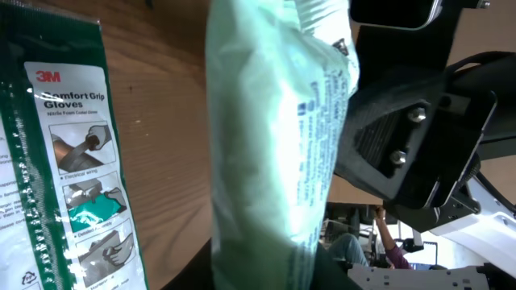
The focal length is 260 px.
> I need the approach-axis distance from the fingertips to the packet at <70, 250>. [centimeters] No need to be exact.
8 centimeters
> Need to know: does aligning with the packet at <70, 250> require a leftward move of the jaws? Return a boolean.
true
